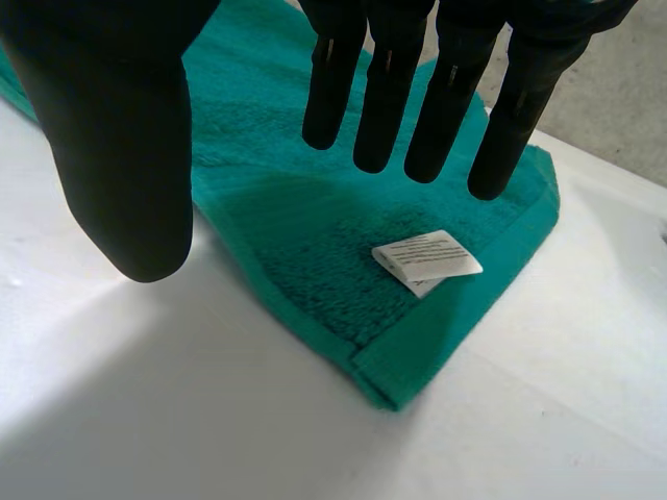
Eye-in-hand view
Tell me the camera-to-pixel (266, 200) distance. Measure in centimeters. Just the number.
17.6
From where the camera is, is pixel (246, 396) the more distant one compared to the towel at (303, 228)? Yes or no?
no
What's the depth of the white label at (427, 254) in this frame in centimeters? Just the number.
18.0
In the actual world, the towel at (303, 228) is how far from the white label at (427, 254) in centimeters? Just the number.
5.6
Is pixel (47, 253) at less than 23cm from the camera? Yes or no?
yes
